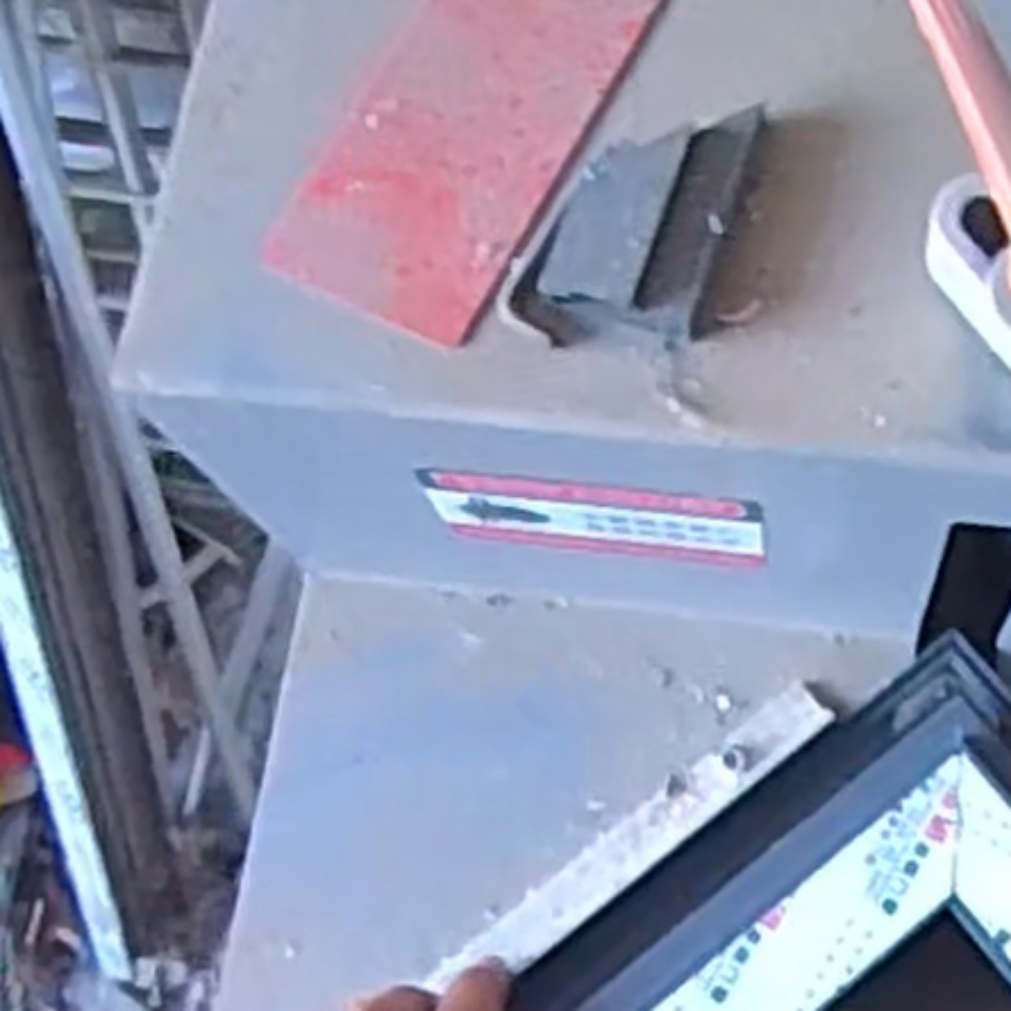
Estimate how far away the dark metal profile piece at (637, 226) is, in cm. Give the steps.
Opposite edges: (760, 105), (672, 348)
True size ~ 7.2 cm
Apparent size = sqrt((760 - 672)**2 + (348 - 105)**2) = 258 px
Focal length ~ 1680 px
Distance from the camera = focal length * true size / apparent size = 1680 * 7.2 / 258 = 46.9 cm
